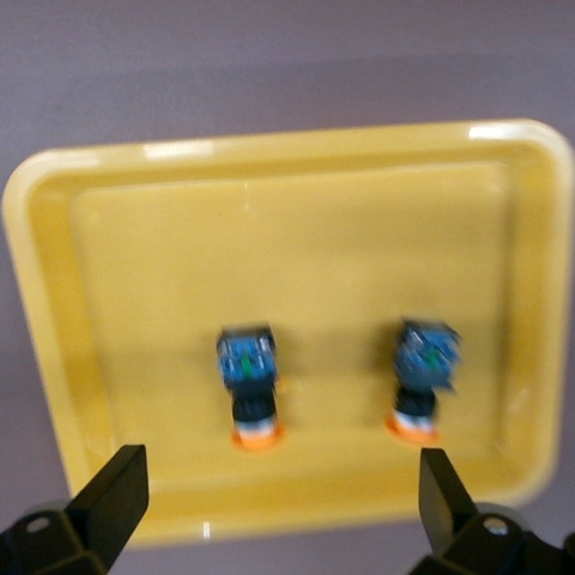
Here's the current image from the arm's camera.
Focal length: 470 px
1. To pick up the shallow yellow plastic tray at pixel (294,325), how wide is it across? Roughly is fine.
34 cm
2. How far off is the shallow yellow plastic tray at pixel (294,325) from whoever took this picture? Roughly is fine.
32 cm
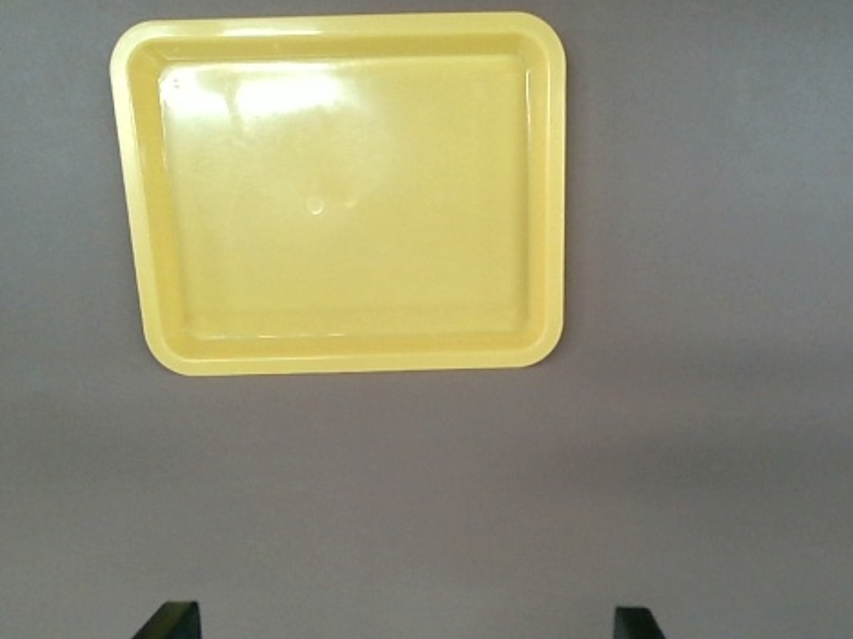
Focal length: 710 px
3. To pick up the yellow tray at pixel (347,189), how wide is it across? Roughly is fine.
34 cm
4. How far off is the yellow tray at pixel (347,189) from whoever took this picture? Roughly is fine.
56 cm
